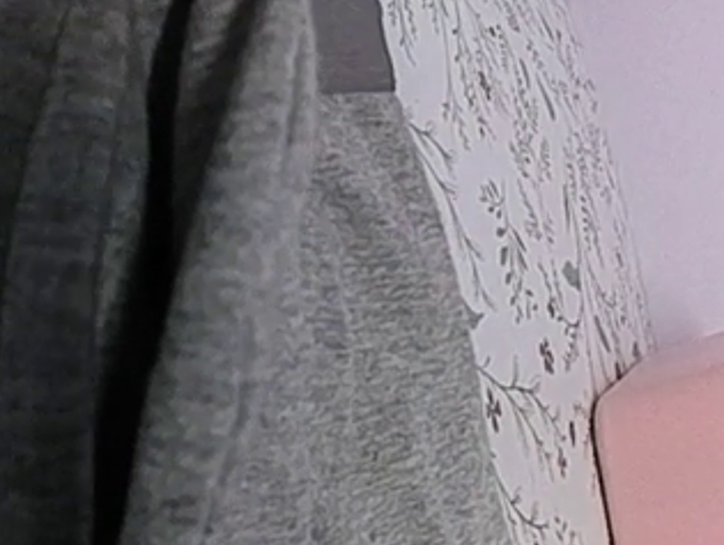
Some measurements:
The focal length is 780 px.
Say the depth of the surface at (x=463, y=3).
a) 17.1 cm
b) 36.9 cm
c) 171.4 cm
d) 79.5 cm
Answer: b
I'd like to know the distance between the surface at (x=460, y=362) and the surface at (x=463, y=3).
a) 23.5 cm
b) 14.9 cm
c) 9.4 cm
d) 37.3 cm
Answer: a
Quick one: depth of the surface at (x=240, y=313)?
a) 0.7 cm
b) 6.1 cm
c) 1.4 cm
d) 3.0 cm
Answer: b
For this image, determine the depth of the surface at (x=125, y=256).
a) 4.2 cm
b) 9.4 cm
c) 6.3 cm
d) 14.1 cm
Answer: c
